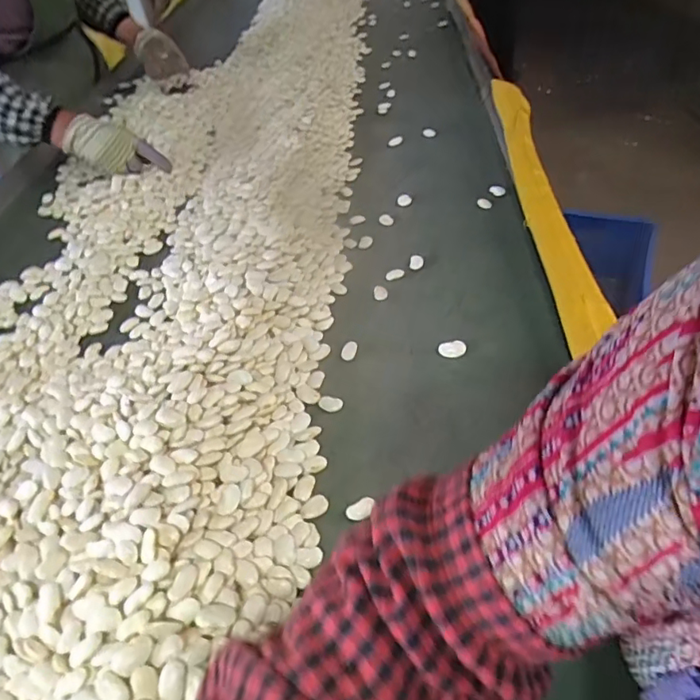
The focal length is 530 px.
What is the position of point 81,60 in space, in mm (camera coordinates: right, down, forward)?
(-554, -597, 1096)

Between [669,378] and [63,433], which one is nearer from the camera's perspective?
[669,378]

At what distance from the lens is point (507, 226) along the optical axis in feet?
2.277

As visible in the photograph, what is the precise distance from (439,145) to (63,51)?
767 mm

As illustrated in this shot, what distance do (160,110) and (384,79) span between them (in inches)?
19.23

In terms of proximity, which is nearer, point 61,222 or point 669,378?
point 669,378

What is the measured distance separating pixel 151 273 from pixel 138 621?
0.482 meters

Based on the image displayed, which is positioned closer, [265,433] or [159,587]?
[159,587]

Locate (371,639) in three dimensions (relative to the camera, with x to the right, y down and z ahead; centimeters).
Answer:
(0.9, 12.7, 23.3)

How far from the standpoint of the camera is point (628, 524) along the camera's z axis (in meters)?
0.185

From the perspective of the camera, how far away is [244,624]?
0.356 metres

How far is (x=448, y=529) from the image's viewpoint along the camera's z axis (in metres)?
0.245

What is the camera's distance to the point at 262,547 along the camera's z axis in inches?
16.20

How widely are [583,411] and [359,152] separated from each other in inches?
32.45

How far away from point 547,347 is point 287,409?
273 mm

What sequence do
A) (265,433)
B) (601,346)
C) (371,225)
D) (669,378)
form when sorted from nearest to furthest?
(669,378) < (601,346) < (265,433) < (371,225)

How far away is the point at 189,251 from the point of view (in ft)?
2.406

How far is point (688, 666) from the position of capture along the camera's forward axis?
0.696 ft

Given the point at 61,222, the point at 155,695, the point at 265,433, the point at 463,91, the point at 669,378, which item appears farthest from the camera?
the point at 463,91

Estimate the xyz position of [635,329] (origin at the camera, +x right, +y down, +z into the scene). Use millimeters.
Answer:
(106, -7, 197)

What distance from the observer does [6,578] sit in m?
0.408

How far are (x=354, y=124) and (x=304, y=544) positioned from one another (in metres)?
0.839

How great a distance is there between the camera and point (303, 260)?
681 mm
